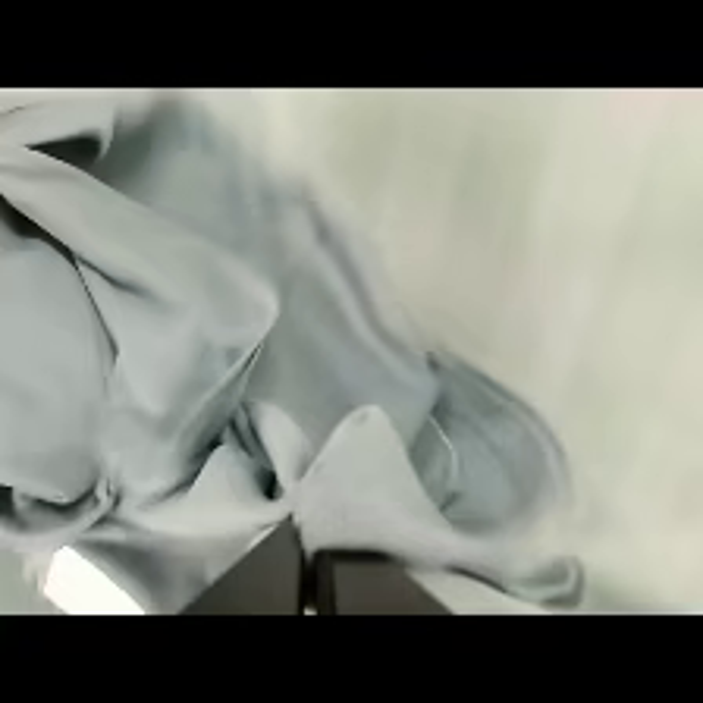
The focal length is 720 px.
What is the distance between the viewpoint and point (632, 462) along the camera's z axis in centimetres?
32.5

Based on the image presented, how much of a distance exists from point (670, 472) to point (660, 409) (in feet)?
0.092

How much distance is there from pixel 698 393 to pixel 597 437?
4.5 centimetres

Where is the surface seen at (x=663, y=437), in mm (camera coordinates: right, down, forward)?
(158, 21, 317)

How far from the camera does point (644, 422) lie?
320 mm

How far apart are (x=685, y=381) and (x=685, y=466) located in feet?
0.122

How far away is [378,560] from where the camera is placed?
15.7 centimetres

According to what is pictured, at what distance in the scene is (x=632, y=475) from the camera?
12.80 inches

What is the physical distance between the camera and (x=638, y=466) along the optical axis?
323mm

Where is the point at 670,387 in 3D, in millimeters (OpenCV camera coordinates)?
(158, -1, 313)

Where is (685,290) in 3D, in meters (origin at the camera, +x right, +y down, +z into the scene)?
(0.161, -0.042, 0.305)

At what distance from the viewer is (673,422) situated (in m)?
0.314

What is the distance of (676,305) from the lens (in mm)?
308

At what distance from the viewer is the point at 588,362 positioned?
1.080ft

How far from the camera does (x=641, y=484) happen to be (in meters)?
0.323
